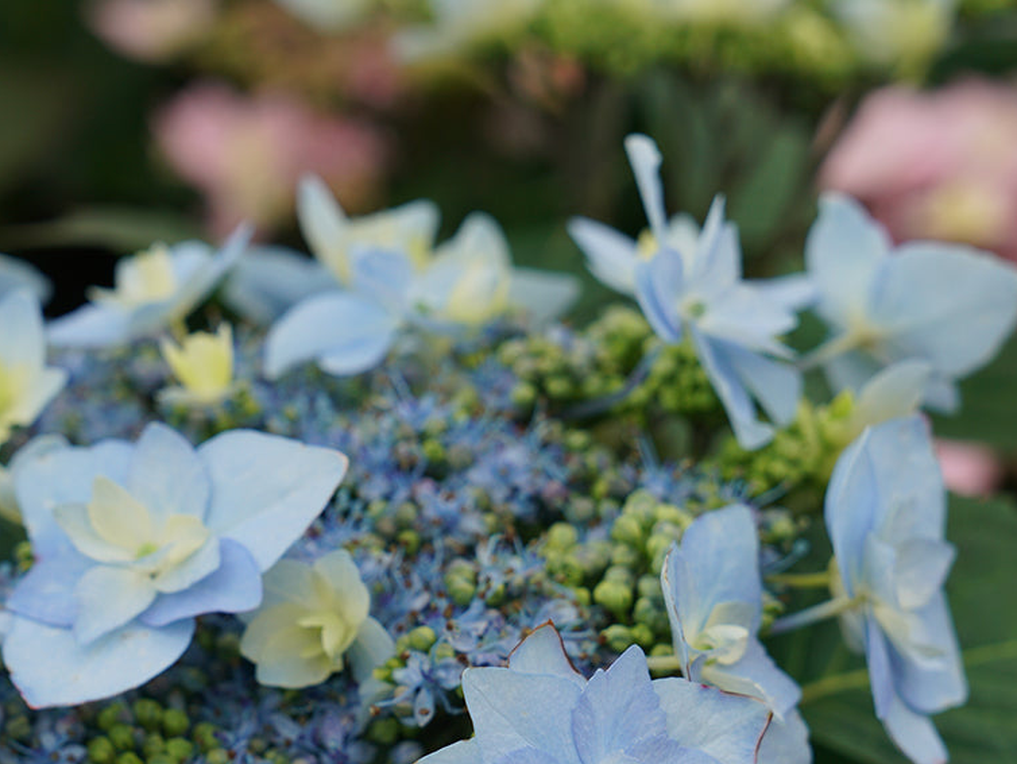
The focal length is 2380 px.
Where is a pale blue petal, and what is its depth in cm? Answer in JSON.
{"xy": [91, 663], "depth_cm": 28.3}
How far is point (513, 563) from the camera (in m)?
0.290
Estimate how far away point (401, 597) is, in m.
0.289
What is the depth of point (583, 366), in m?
0.323
